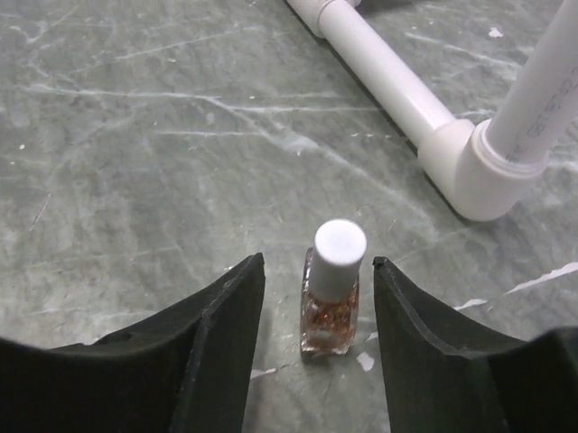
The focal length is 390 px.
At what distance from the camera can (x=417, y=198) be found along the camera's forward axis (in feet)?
0.66

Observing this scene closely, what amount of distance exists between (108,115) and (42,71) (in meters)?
0.06

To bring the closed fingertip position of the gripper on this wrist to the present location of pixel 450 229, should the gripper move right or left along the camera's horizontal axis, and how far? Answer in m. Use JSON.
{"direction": "right", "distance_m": 0.071}

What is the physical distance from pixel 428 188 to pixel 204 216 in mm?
117

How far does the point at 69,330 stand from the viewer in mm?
171

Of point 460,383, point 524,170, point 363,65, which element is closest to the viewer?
point 460,383

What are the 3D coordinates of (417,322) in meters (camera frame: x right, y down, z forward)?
(0.028, 0.023, 0.082)

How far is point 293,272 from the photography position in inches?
7.13

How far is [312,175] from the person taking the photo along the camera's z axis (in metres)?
0.21

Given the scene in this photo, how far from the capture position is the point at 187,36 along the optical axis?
0.27 metres

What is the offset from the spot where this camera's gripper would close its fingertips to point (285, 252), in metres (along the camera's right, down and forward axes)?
(-0.012, -0.001, 0.038)

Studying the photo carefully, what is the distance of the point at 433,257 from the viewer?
18.3 centimetres

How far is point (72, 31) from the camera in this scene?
276 mm

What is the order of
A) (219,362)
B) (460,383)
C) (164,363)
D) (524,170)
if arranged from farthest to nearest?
(524,170)
(219,362)
(164,363)
(460,383)

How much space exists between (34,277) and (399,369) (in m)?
0.17

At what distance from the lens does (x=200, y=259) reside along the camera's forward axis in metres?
0.19

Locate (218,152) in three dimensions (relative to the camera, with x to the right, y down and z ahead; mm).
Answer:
(-38, -35, 219)

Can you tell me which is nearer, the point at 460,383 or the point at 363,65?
the point at 460,383

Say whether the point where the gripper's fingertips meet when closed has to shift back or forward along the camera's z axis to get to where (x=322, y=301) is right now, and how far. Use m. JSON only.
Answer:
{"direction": "back", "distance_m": 0.018}

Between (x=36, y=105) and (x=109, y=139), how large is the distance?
2.09 inches

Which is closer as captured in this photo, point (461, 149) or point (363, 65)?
point (461, 149)

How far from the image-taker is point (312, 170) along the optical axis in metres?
0.21

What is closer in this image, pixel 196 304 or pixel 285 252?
pixel 196 304

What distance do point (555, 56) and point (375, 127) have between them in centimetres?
11.7

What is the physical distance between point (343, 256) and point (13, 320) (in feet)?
0.48

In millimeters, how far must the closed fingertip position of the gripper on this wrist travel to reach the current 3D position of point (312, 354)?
38

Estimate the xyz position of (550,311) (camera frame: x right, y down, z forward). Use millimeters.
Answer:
(120, 44, 167)
